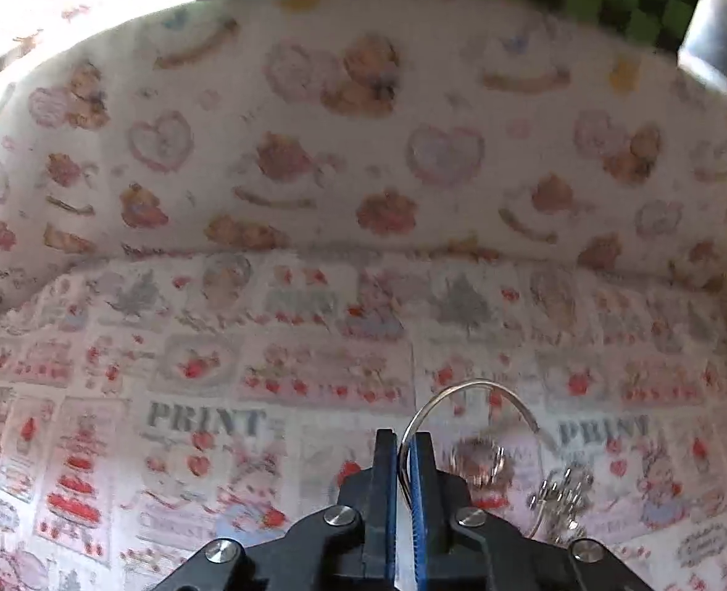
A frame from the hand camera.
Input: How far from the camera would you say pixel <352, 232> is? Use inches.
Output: 7.7 inches
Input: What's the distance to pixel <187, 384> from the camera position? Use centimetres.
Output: 14.7 centimetres
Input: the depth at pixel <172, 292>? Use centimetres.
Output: 18.4 centimetres
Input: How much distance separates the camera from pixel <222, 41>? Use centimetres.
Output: 11.7 centimetres
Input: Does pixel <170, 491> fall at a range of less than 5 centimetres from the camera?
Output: No
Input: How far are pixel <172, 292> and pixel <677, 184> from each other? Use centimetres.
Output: 27.9 centimetres
